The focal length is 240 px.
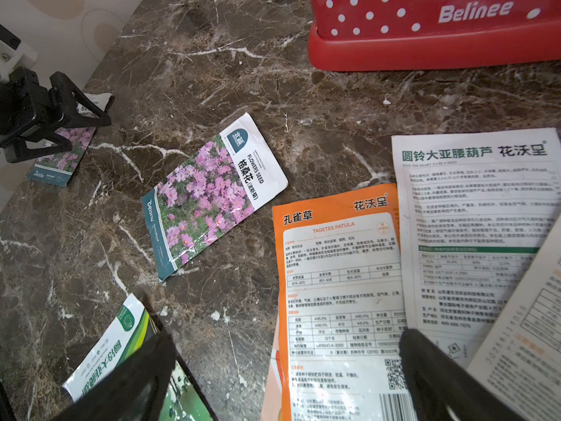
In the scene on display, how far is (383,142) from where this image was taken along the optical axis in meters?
0.22

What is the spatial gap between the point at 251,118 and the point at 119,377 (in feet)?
0.83

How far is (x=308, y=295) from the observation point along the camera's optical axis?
186 mm

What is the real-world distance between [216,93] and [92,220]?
0.24 metres

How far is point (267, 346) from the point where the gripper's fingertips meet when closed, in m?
0.12

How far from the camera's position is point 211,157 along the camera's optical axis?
0.28 metres

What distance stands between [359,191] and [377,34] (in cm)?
12.8

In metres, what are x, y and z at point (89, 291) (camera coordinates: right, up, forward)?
(-0.234, -0.093, 0.295)

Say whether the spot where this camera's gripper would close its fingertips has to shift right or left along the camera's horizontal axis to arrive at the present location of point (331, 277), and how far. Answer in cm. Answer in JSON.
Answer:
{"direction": "right", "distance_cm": 3.7}

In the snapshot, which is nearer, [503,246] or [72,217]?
[503,246]

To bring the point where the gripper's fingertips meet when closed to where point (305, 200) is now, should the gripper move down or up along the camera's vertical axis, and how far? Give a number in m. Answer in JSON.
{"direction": "up", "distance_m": 0.059}

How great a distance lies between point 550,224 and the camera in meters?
0.15

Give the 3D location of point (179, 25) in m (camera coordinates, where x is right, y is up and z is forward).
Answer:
(-0.177, 0.302, 0.414)

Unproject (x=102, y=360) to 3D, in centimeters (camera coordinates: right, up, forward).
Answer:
(-18.5, -14.6, 24.9)

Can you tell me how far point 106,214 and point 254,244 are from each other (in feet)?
0.77

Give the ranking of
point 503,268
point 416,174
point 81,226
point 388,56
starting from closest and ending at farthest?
point 503,268 → point 416,174 → point 388,56 → point 81,226

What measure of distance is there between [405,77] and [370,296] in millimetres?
197

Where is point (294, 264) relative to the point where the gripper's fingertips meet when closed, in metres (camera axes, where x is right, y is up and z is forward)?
(0.009, 0.007, 0.104)

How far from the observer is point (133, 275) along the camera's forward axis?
277 millimetres

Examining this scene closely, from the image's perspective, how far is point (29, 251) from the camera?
0.37 meters

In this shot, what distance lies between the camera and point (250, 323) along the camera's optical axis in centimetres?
21.0

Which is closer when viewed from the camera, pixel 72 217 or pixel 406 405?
pixel 406 405

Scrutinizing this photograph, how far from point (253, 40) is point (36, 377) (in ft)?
1.57

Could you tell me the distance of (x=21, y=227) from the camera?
0.40 metres

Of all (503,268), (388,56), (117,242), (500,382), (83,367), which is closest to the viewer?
(500,382)

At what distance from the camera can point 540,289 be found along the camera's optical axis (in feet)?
0.46

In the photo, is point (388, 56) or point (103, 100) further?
point (103, 100)
